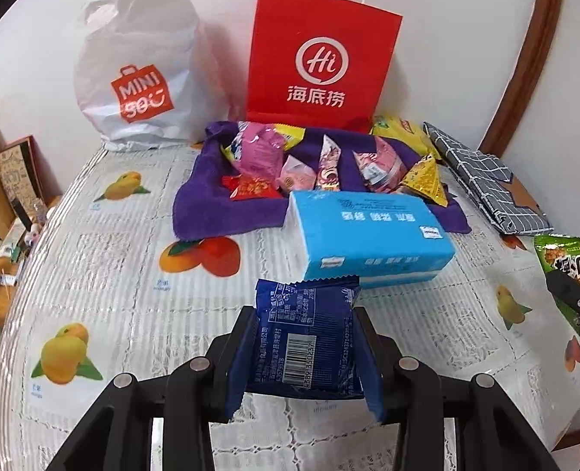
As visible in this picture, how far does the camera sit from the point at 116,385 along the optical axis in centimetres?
6.4

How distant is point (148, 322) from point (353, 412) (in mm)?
179

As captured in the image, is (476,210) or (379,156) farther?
(476,210)

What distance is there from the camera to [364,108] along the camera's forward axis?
16.36 inches

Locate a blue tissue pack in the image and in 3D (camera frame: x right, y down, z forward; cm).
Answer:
(368, 233), at (6.6, -0.2, 21.8)

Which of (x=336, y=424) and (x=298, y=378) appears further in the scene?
(x=336, y=424)

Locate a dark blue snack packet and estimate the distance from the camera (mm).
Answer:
(305, 335), 106 mm

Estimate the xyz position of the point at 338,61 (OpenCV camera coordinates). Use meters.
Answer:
(0.074, -0.280, 0.354)

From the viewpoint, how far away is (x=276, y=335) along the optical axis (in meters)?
0.11

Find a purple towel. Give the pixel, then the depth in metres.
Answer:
(204, 210), 0.253 metres

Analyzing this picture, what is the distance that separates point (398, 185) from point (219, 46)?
1.320 ft

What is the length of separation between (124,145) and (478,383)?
507mm

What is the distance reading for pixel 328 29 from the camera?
0.31 metres

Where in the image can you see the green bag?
[569,261]

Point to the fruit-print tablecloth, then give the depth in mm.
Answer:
(105, 283), 211 mm

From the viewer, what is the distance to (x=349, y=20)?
29.9 centimetres

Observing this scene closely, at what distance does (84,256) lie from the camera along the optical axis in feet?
0.74

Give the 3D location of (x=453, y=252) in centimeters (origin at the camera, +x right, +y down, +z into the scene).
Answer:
(16.0, 1.5, 22.5)

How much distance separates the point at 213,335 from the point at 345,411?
119 millimetres

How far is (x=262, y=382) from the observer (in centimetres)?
9.9

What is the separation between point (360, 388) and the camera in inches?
3.78

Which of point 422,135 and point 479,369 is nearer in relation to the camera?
point 479,369

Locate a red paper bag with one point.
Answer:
(320, 63)
